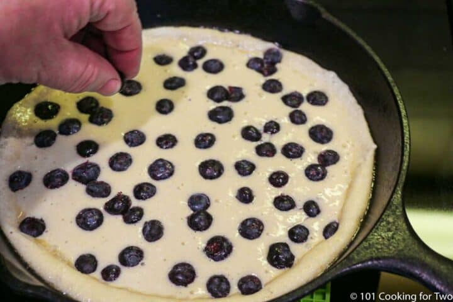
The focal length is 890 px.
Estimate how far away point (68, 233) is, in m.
0.47
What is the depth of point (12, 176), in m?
0.49
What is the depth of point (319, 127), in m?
0.52
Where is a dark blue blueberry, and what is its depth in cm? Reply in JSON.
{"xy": [280, 255], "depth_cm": 45.7}
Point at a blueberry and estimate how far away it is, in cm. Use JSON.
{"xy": [218, 248], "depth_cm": 46.1}
